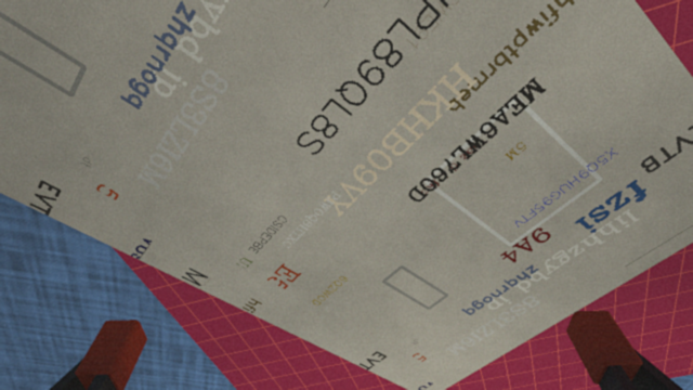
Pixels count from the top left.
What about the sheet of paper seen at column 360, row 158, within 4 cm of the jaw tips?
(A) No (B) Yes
(A) No
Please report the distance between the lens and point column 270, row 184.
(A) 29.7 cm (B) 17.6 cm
(B) 17.6 cm
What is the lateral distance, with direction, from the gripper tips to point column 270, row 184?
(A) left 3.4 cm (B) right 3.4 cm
(A) left 3.4 cm
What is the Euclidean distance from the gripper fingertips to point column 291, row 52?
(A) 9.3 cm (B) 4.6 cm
(A) 9.3 cm
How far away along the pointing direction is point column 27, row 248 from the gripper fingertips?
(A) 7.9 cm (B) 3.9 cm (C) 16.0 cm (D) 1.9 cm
(A) 7.9 cm
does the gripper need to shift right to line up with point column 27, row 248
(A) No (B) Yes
(A) No
